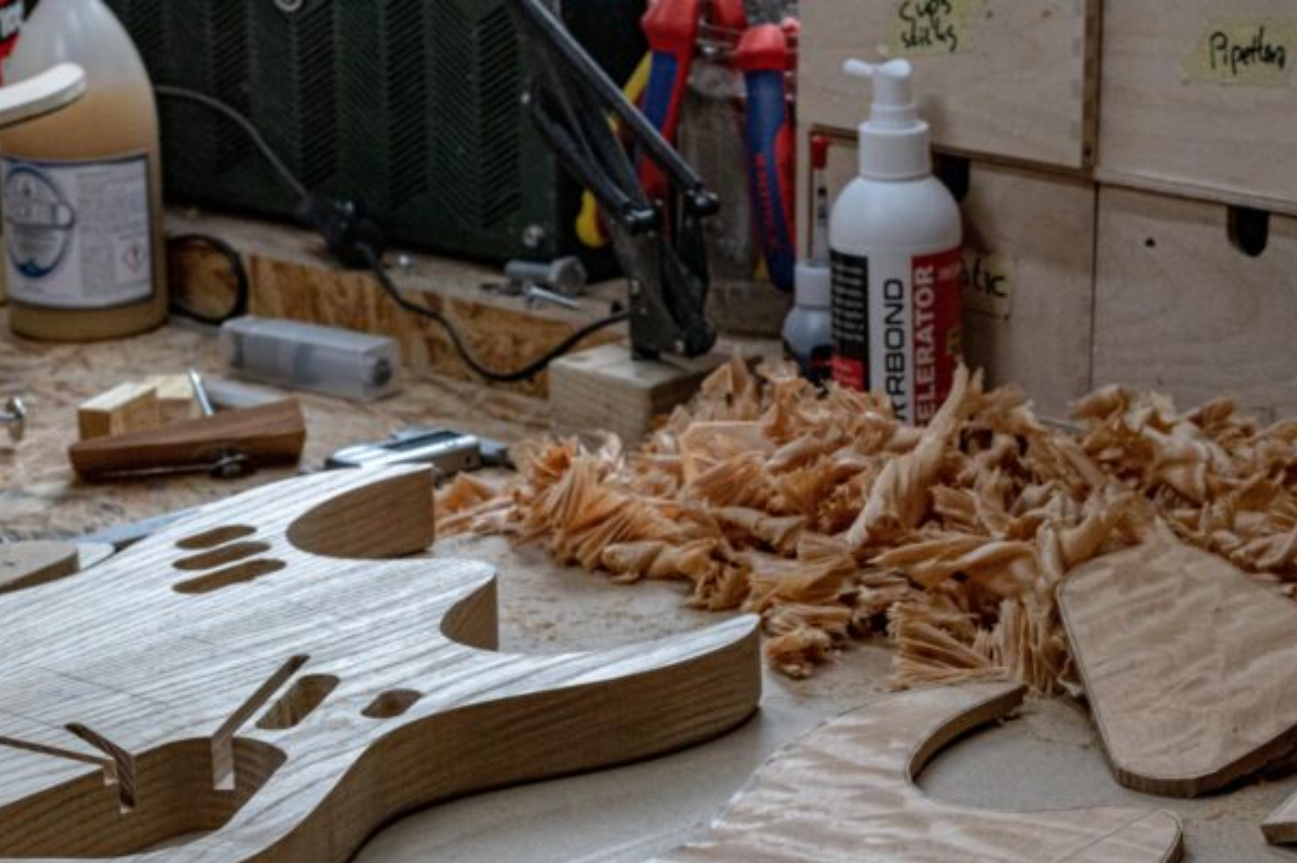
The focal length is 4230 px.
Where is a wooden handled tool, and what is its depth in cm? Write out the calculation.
Pixel: (199, 445)
Edge pixels: (70, 462), (307, 430)
Size in the image = sqrt((307 - 70)**2 + (462 - 430)**2) = 239 px
Physical size ~ 11.4 cm
Depth = focal length * physical size / size in the image = 4230 * 11.4 / 239 = 201.8 cm
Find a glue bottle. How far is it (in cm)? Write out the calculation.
Pixel: (896, 257)
Edge pixels: (888, 63), (905, 421)
Size in the image = sqrt((905 - 888)**2 + (421 - 63)**2) = 358 px
Physical size ~ 16.7 cm
Depth = focal length * physical size / size in the image = 4230 * 16.7 / 358 = 197.3 cm
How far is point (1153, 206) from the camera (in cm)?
193.4
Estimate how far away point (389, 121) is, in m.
2.342
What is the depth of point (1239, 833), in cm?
153.4
